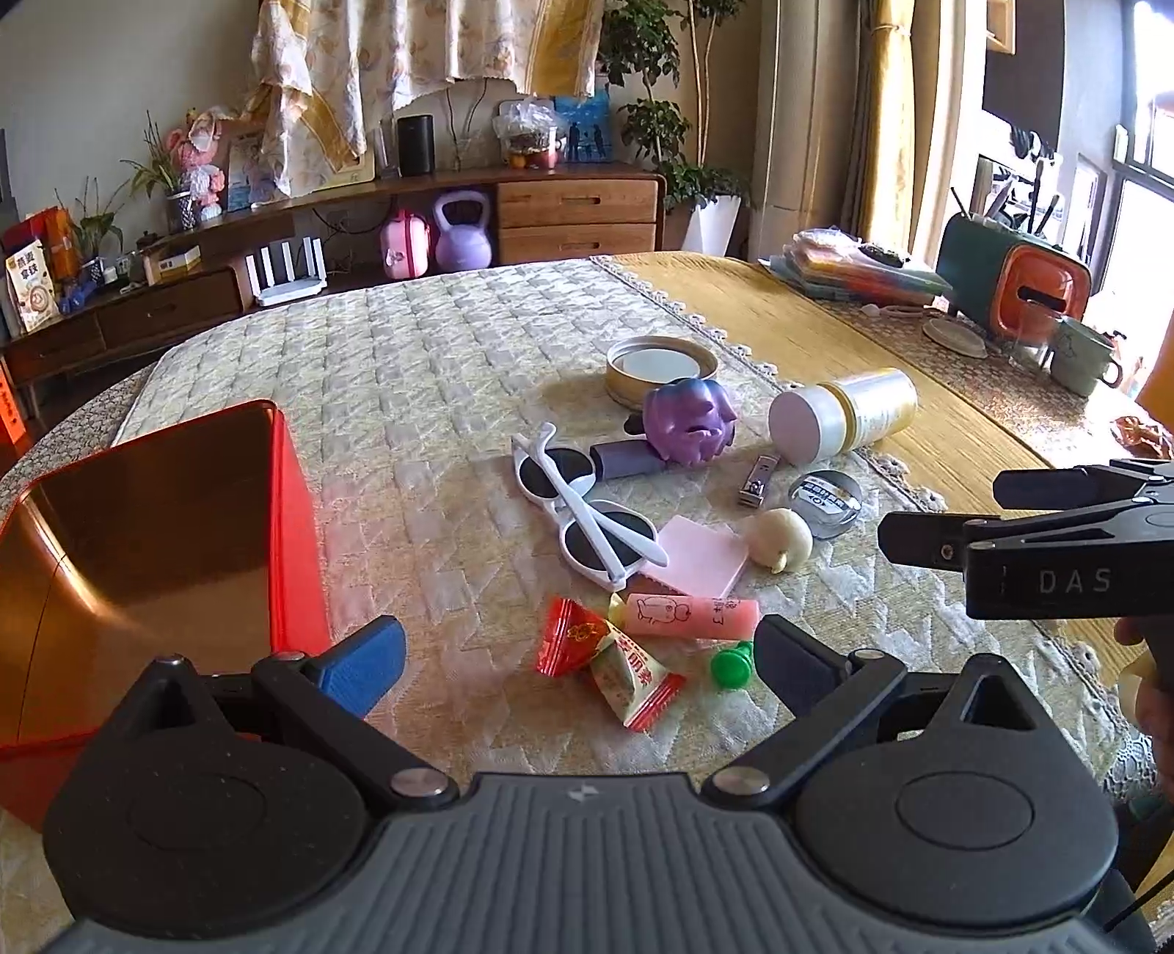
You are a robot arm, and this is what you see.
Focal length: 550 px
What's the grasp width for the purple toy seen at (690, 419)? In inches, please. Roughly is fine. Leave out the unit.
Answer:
2
